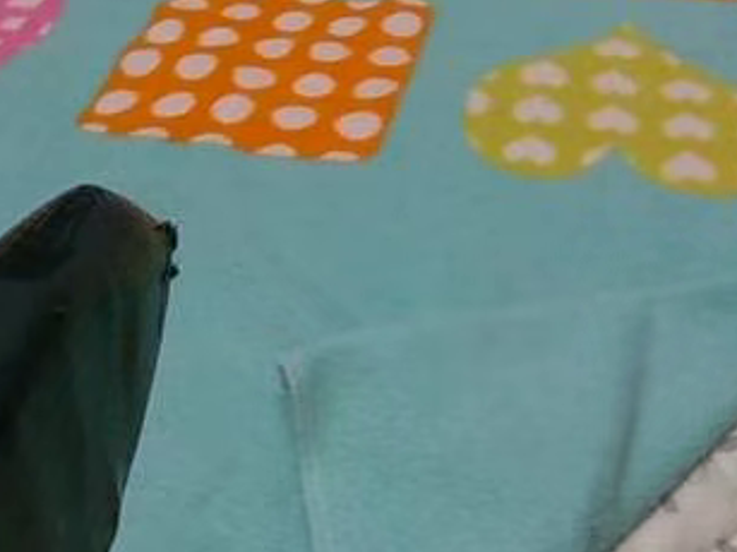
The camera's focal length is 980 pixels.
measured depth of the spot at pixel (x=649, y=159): 39 cm
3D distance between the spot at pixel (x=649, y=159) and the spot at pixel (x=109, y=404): 34 cm
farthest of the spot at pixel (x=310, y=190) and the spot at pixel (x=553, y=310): The spot at pixel (x=310, y=190)
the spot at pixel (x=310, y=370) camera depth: 31 cm
